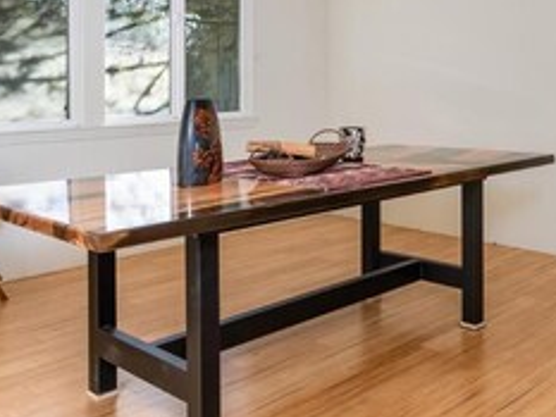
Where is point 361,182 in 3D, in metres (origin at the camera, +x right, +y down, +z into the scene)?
(0.32, -0.10, 2.57)

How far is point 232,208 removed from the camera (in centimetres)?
213

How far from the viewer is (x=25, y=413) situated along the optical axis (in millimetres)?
2803

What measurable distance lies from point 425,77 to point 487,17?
27.6 inches

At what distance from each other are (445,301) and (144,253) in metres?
2.19

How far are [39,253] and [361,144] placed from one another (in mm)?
2338

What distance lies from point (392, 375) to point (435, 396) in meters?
0.24

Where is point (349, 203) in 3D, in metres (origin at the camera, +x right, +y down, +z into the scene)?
(0.26, -0.02, 2.43)

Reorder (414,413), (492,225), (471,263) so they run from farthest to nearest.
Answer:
(492,225)
(471,263)
(414,413)

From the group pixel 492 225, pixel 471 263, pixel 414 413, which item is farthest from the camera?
pixel 492 225

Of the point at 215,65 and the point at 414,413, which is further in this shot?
the point at 215,65

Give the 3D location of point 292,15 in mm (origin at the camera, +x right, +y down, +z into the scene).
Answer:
(133, -1605, 5721)

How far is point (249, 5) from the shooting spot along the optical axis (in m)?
5.45

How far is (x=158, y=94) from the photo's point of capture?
16.7 ft

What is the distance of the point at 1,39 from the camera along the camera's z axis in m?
4.34

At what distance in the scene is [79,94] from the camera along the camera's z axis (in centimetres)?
465

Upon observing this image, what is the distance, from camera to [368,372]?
9.64 feet

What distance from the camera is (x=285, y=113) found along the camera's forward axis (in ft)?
19.1

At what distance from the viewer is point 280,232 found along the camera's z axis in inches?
217

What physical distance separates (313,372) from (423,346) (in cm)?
53

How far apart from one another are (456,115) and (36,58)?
284cm

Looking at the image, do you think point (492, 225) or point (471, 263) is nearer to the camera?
point (471, 263)
